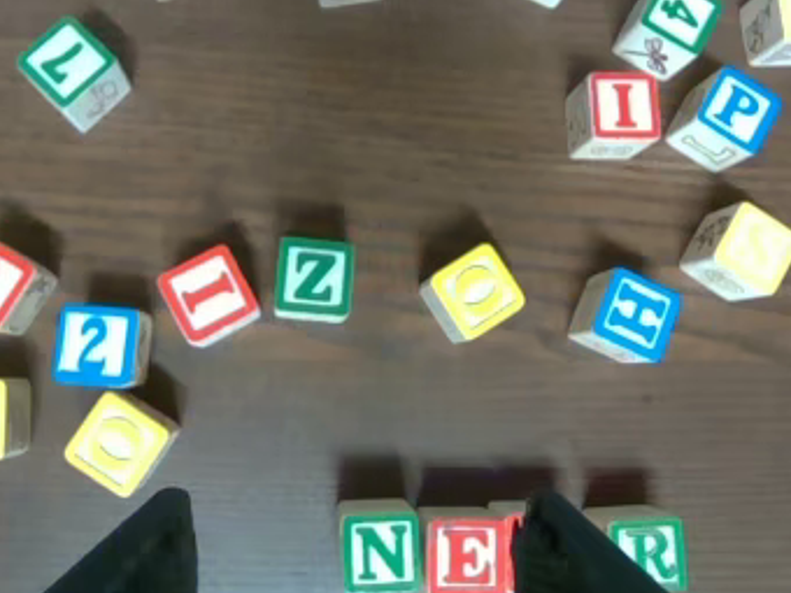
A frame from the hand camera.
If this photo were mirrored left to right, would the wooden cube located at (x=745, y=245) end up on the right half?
no
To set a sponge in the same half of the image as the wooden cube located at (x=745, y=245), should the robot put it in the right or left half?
right
